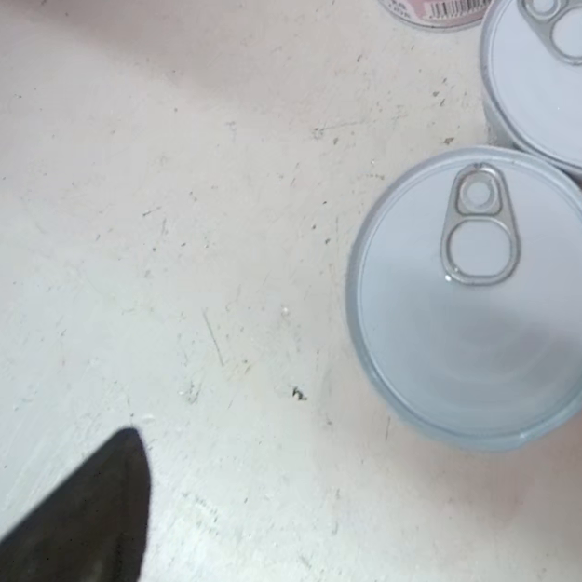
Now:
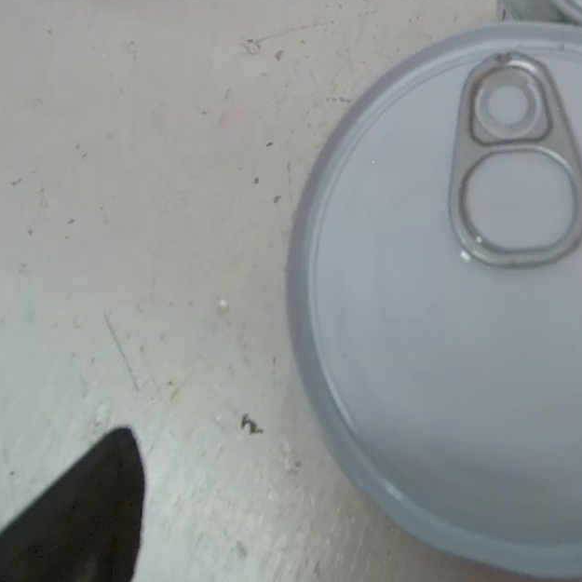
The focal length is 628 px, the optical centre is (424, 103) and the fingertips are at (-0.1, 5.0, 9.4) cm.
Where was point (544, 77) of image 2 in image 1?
[500, 179]
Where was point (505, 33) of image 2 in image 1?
[480, 151]
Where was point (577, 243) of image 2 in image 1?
[510, 274]
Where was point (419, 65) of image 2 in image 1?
[429, 165]
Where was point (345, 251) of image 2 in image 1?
[379, 270]
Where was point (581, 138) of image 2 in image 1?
[518, 215]
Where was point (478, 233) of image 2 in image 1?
[456, 266]
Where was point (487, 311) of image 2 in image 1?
[457, 309]
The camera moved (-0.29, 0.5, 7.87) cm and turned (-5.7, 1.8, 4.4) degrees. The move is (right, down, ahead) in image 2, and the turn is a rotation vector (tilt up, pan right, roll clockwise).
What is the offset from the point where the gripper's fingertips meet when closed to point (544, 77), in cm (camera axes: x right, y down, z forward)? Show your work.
Same point in image 1: (500, 179)
Lens distortion: small
With the camera's turn undone = (500, 179) rotated by (5.7, -1.8, -4.4) degrees = (483, 111)
Parallax in x = 483 - 544 = -61 px
Pixels from centre = 483 - 424 = 59 px
Depth = (focal length × move right - pixels from centre × move ahead) / parallax = (628 × (-0.29) - 59 × 7.87) / (-61) = (-182.12 - 464.33) / (-61) = -646.45 / (-61) = 10.6 cm
Right of the camera = (x - centre x) × depth / focal length = (544 - 424) × 10.6 / 628 = 2.0 cm
Down from the camera = (y - centre y) × depth / focal length = (77 - 103) × 10.6 / 628 = -0.4 cm
From the fingertips = (right, down, depth) - fingertips = (2.0, -0.4, 10.6) - (-0.1, 5.0, 9.4) = (2.1, -5.4, 1.2) cm
Would closing now pinch that exact spot? no
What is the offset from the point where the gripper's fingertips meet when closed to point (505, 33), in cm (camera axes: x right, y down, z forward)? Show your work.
Same point in image 1: (480, 151)
Lens distortion: small, but non-square pixels can throw off triangulation
Estimated depth ≈ 10.7 cm
Right of the camera = (x - centre x) × depth / focal length = (505 - 424) × 10.7 / 628 = 1.4 cm
Down from the camera = (y - centre y) × depth / focal length = (33 - 103) × 10.7 / 628 = -1.2 cm
From the fingertips = (right, down, depth) - fingertips = (1.4, -1.2, 10.7) - (-0.1, 5.0, 9.4) = (1.5, -6.2, 1.3) cm
Would closing now pinch that exact spot? no
